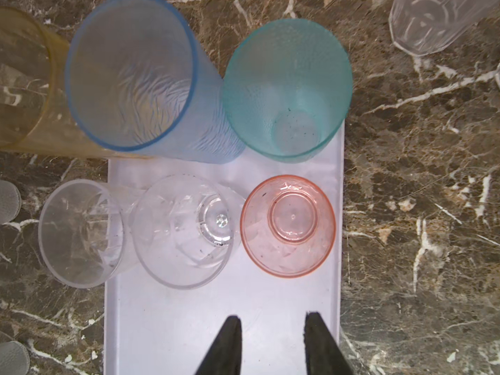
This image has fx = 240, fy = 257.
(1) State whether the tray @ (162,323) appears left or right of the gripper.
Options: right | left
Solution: left
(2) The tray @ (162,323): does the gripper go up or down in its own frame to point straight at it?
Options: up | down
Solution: down
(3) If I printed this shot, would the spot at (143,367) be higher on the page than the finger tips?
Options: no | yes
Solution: no
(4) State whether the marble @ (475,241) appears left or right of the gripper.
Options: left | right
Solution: right
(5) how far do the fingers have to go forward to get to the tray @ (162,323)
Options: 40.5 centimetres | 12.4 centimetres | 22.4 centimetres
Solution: 12.4 centimetres
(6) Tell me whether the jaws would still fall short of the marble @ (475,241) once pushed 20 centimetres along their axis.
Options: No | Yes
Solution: No
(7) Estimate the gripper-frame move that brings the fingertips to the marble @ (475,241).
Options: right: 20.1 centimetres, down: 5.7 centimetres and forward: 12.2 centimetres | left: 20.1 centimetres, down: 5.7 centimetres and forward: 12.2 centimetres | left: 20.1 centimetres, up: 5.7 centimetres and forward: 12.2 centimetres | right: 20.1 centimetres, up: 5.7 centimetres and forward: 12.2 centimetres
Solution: right: 20.1 centimetres, down: 5.7 centimetres and forward: 12.2 centimetres
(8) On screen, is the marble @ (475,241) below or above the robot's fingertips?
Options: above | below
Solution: above
